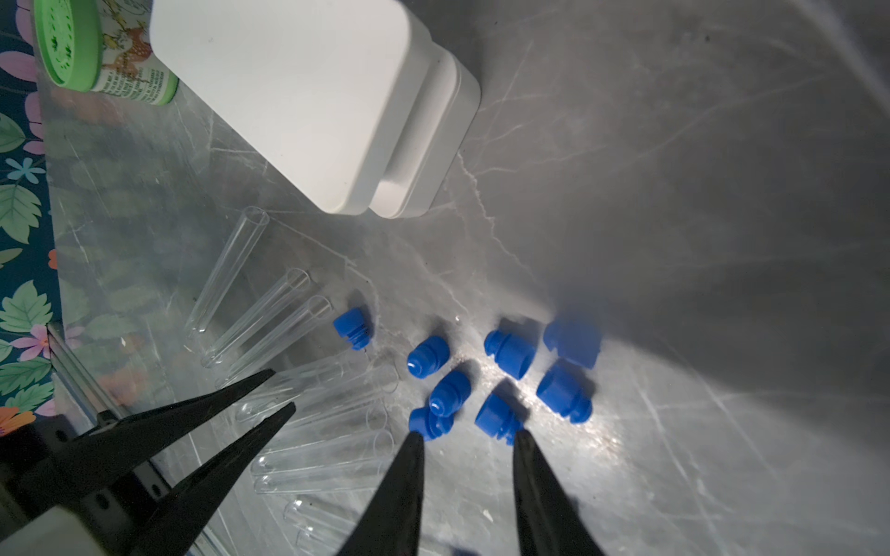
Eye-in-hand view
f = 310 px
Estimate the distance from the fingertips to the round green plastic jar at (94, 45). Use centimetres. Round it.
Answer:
31 cm.
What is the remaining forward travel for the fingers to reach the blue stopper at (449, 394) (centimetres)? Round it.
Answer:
4 cm.
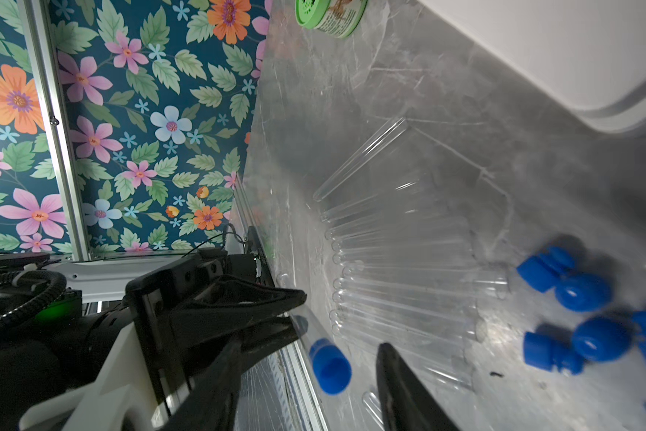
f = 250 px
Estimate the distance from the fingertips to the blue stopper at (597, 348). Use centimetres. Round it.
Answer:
12 cm.
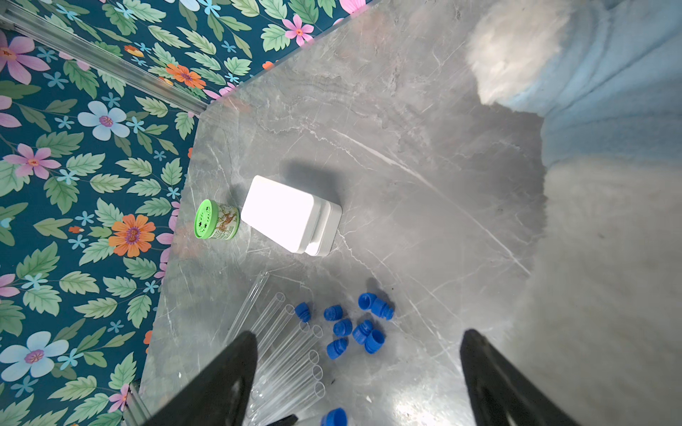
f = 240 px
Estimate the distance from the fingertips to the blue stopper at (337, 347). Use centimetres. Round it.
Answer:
19 cm.
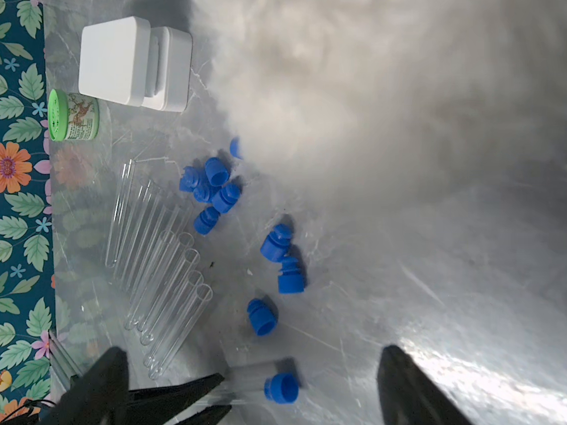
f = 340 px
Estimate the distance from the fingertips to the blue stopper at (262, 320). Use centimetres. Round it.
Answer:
13 cm.
